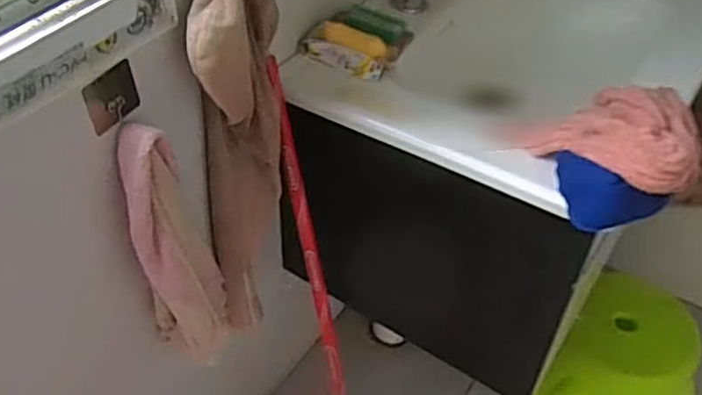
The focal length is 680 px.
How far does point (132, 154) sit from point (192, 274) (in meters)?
0.187

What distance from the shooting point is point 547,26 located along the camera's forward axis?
108.4cm

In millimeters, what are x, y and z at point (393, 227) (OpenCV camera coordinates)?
(66, 49, 1158)

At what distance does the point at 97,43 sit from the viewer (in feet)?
2.172

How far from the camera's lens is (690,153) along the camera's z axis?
73.0cm

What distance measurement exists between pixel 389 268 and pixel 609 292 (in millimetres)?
425

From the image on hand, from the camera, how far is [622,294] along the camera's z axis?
131.1 centimetres

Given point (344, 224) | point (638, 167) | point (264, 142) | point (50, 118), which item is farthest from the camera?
point (344, 224)

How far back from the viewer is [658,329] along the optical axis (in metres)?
1.315

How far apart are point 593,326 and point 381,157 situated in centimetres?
52.6

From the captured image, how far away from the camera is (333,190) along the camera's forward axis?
1161 millimetres

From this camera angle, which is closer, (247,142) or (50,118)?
(50,118)

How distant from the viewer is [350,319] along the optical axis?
4.905 feet

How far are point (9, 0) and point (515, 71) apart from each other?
2.479ft

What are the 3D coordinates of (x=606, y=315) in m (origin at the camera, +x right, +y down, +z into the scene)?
(0.454, 0.212, 1.322)

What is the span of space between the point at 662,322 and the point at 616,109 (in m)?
0.659

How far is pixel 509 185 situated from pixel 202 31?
1.275 feet

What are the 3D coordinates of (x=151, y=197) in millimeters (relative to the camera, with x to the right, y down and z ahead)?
(-223, 1, 733)

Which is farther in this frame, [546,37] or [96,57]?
[546,37]

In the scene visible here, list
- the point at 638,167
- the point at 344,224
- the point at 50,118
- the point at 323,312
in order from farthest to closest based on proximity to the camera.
1. the point at 344,224
2. the point at 323,312
3. the point at 638,167
4. the point at 50,118

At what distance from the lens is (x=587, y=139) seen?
2.469 feet

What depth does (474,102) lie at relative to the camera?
1.100 metres

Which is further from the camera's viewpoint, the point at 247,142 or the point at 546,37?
the point at 546,37
